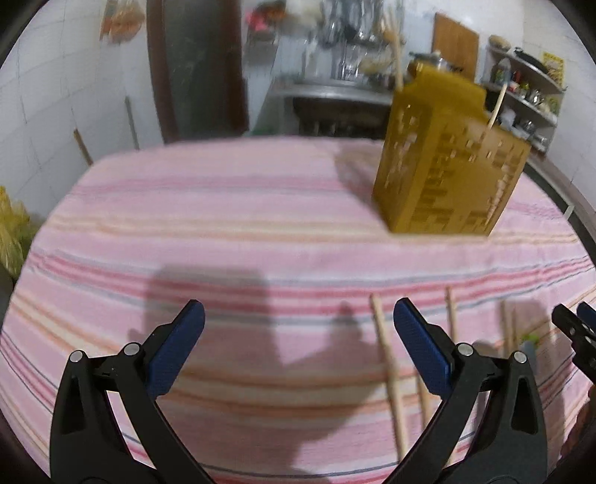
Prompt: Of the two, the yellow perforated utensil holder seen at (447, 160) and the dark door seen at (197, 67), which is closest to the camera?
Response: the yellow perforated utensil holder

Prompt: Of the two, the pink striped tablecloth seen at (224, 223) and the spot at pixel (179, 338), which is closest to the camera?
Response: the spot at pixel (179, 338)

Prompt: Of the two, the spot at pixel (335, 200) and the spot at pixel (327, 262), which is closest to the camera?
Response: the spot at pixel (327, 262)

Prompt: Of the two, the spot at pixel (236, 111) and the spot at pixel (251, 70), which is closest to the camera?
Response: the spot at pixel (251, 70)

Prompt: Of the two, the spot at pixel (458, 269) and the spot at pixel (295, 138), which is closest to the camera?
Response: the spot at pixel (458, 269)

Prompt: Measure the straight-line distance from the spot at pixel (327, 262) to the dark door seen at (197, 67). Use centimeters.
Response: 152.2 centimetres

